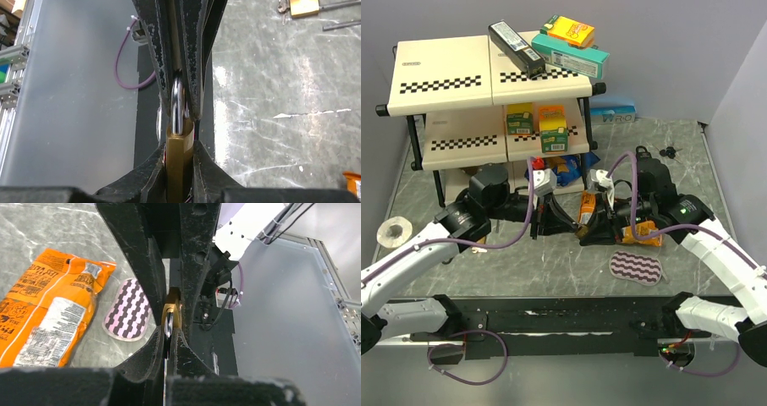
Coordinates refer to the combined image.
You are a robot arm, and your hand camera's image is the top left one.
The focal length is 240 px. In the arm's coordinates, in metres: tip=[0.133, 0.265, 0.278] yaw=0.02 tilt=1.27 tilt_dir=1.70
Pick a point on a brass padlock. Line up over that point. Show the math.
Brass padlock: at (180, 154)
Spot straight below the gripper: (244, 185)
Gap right in the picture ≈ 0.017 m (measured in the arm's xy plane; from this camera angle, the point appears left of the landing spot)
Gap up in the picture ≈ -0.015 m (measured in the arm's xy plane; from this camera angle, the point appears above the landing spot)
Picture right, in the arm's axes = (cos(yaw), sin(yaw)) = (cos(0.02), sin(0.02)) = (1.000, 0.020)
Picture up, in the arm's axes = (-sin(yaw), cos(yaw)) = (-0.020, 1.000)
Move = gap right · picture right + gap up · picture up = 0.017 · (1.000, 0.020) + (-0.015) · (-0.020, 1.000) = (0.017, -0.015) m
Goal = tip + move = (0.133, 0.265) + (0.017, -0.015) = (0.150, 0.250) m
Length of the move = √(0.017² + (-0.015)²) = 0.023 m
Lined up before moving (within 0.02 m)? 0.023 ≥ 0.02, so no
